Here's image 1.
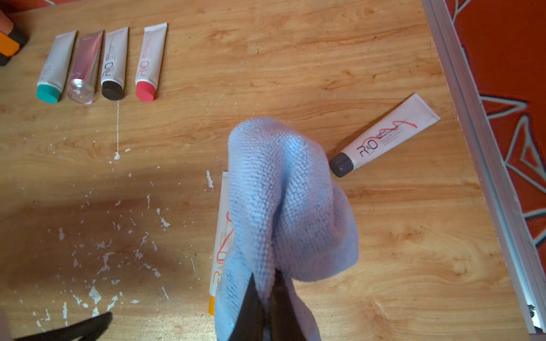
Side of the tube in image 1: right.
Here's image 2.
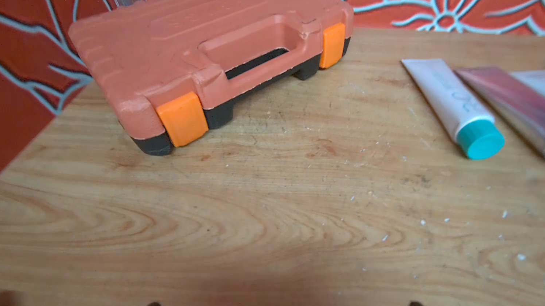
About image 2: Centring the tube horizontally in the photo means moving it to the left.
